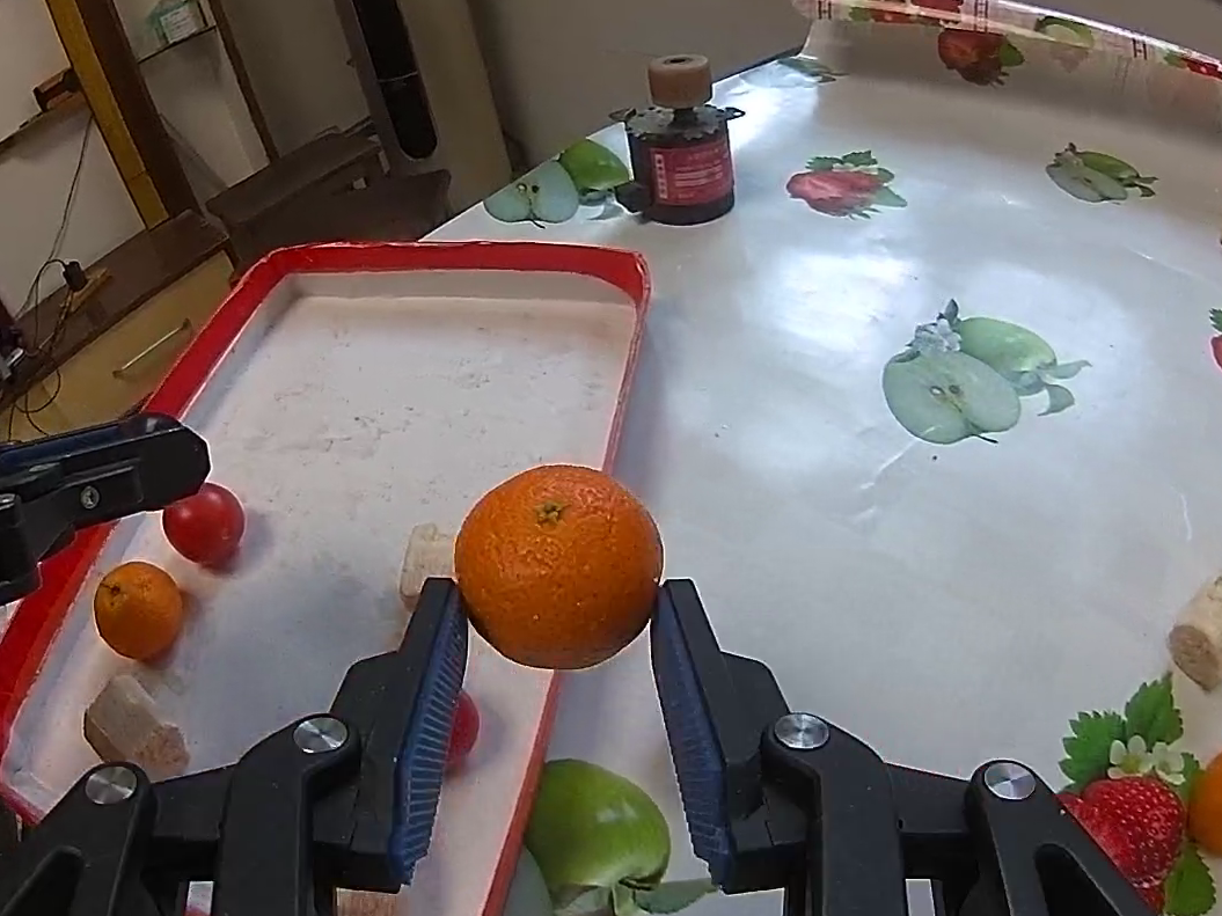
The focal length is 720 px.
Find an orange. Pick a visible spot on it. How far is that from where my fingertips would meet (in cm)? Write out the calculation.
Where the fingertips would meet: pixel (560, 611), depth ~ 12.9 cm
Orange: pixel (557, 561), depth ~ 11.2 cm
Ahead = object depth - fingertip depth = 11.2 - 12.9 = -1.7 cm
Right of the fingertips ~ -0.1 cm
Down from the fingertips ~ -1.3 cm
Total distance = sqrt(ahead**2 + right**2 + down**2) = sqrt((-1.7)**2 + (-0.1)**2 + (-1.3)**2) = 2.1 cm
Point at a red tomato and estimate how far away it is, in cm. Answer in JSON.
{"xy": [203, 525], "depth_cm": 24.1}
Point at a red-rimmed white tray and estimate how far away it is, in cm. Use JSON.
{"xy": [364, 388], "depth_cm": 31.5}
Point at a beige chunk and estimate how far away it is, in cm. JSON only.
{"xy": [126, 728], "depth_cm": 17.5}
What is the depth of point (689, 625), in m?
0.100
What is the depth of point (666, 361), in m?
0.308
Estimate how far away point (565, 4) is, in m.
1.716
